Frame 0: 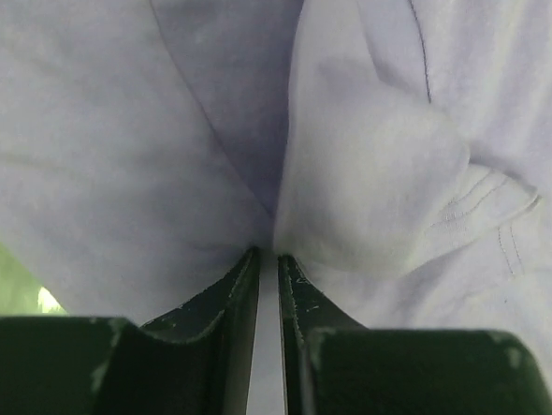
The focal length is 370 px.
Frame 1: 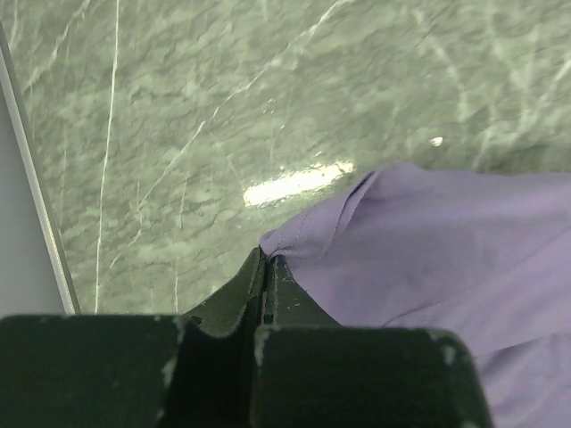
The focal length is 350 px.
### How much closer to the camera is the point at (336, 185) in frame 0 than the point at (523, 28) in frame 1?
8.9 cm

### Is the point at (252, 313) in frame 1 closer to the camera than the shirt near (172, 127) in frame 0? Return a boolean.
True

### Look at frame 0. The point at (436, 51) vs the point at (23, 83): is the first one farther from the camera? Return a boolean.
True

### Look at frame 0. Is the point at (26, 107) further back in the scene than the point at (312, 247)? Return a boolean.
False

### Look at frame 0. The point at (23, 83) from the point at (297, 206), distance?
Roughly 9.9 cm

